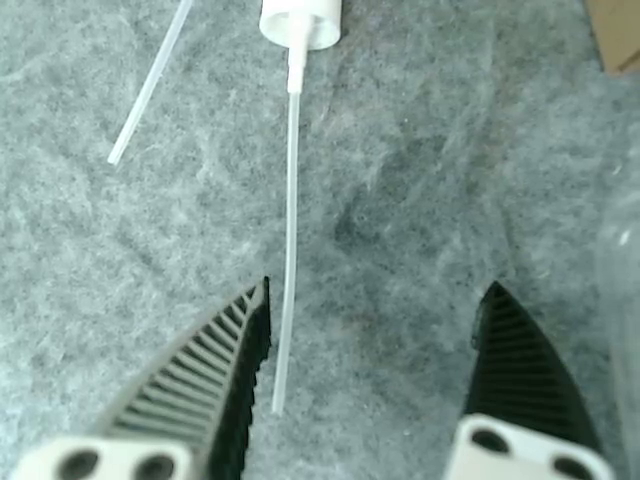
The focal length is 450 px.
- Guess how far the grey felt at pixel column 429, row 150 is from the lens.
- 127 millimeters
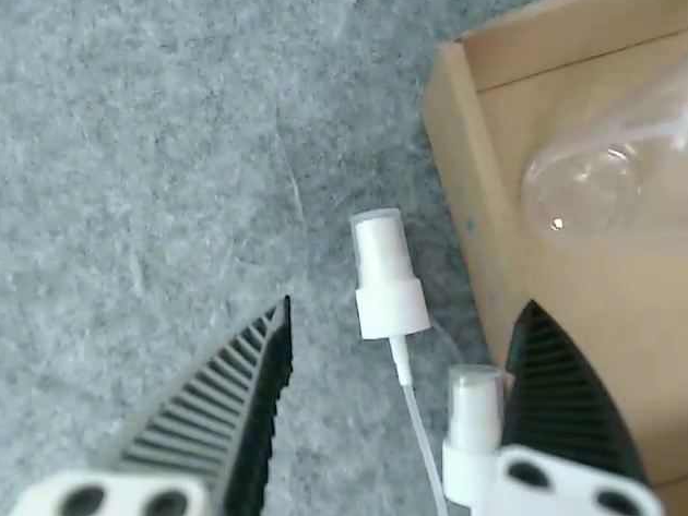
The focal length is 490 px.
- Guess how far point column 237, row 268 is from the lens.
- 214 millimeters
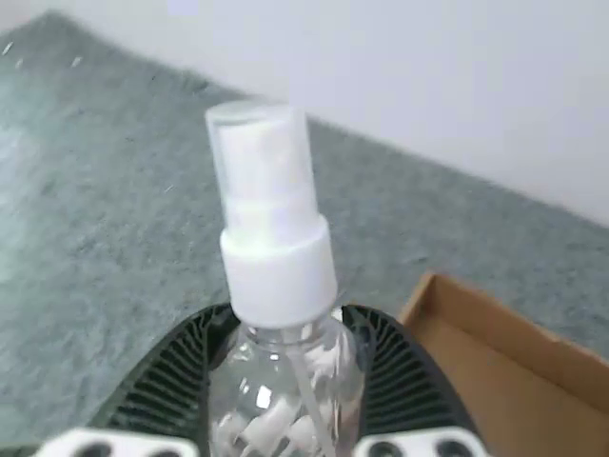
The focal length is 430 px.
- Guess how far the capped bottle at pixel column 272, row 256 is from the lens.
- 97 millimeters
